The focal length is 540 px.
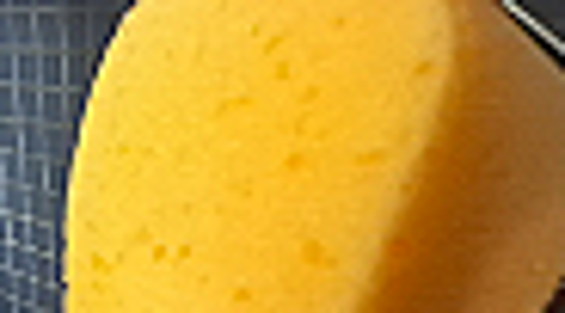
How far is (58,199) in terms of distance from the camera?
0.760 meters

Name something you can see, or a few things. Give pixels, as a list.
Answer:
- orange sponge (303,217)

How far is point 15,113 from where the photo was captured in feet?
2.539

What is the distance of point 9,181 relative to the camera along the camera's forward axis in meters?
0.809

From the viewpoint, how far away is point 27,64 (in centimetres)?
74.5

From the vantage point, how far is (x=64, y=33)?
2.307 ft

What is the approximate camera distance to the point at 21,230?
0.814 m

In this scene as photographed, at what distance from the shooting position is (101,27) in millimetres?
670

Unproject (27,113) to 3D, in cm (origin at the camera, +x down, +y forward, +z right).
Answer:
(-6.7, 76.2, -38.1)

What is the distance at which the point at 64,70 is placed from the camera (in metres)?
0.713
